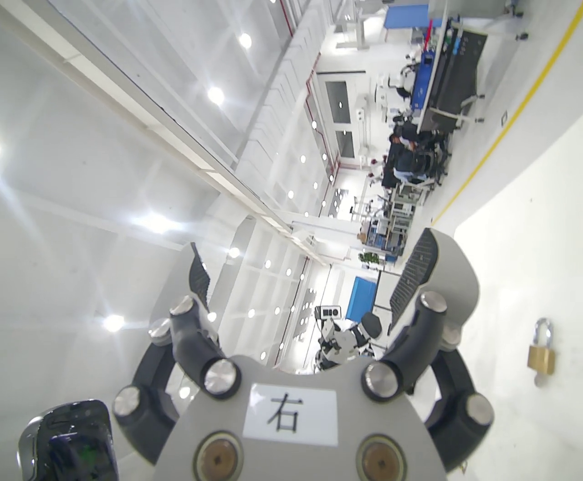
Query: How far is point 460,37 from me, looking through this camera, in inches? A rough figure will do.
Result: 88
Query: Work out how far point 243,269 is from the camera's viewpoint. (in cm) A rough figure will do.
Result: 445
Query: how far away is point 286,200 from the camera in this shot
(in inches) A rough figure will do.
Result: 203
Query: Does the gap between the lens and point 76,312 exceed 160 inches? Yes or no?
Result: no
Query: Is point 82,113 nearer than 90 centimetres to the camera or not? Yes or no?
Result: no
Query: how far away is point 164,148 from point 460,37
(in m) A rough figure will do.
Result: 3.60
